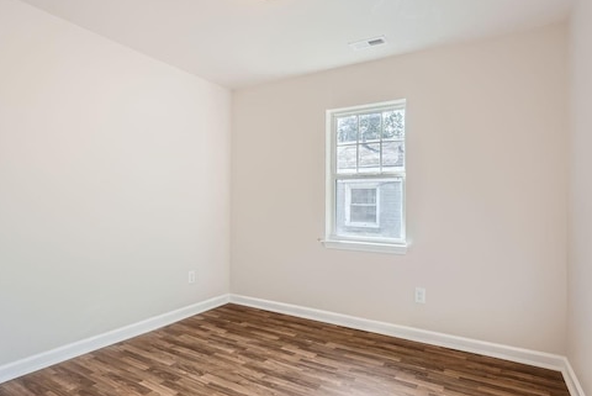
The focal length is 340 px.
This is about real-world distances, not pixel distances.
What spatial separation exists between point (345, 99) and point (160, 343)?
2840 mm

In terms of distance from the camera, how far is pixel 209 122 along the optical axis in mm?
3979

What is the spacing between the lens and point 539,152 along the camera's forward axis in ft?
8.26

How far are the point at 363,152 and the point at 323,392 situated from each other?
220 centimetres

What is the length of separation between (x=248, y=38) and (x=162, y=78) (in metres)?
1.07

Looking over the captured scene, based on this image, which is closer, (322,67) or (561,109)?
(561,109)

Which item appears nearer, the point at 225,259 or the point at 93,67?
the point at 93,67

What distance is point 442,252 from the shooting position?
2869 mm

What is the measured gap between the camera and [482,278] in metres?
2.69

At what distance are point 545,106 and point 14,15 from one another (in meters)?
3.82

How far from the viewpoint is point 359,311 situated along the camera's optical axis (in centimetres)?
327

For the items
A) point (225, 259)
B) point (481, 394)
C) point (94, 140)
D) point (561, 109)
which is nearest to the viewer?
point (481, 394)

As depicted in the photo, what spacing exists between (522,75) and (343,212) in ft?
6.17

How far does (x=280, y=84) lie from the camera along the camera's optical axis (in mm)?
3865

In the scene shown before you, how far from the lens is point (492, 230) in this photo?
266cm

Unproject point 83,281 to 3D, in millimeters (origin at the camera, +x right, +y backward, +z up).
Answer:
(-1734, -2815, -694)

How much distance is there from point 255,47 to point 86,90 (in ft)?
4.69

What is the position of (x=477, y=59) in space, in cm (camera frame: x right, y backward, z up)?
(148, -279, 111)

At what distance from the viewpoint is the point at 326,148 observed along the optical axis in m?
3.56

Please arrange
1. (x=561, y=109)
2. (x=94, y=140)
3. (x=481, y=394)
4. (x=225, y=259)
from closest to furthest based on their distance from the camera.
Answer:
(x=481, y=394) < (x=561, y=109) < (x=94, y=140) < (x=225, y=259)

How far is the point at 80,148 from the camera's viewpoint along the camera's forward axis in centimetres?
284

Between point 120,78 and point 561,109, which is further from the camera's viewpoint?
point 120,78

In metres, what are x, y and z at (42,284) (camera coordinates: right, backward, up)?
(-1.88, -2.57, -0.65)
